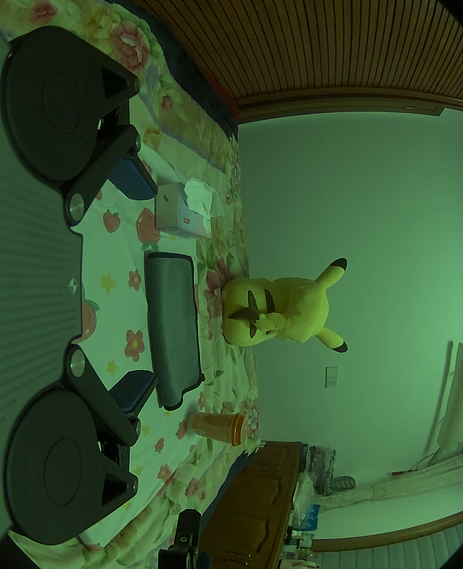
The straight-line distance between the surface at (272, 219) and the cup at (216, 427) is 1.522 metres.
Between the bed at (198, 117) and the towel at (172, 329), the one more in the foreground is the towel.
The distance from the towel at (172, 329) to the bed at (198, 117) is 0.584 metres.
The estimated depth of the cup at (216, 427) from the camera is 0.536 metres.
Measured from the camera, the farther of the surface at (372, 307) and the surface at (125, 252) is the surface at (372, 307).
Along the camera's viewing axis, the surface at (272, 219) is 1.781 metres out.
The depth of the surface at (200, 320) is 0.712 metres.
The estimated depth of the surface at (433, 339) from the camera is 1.419 metres.
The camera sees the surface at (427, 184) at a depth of 1.344 metres.
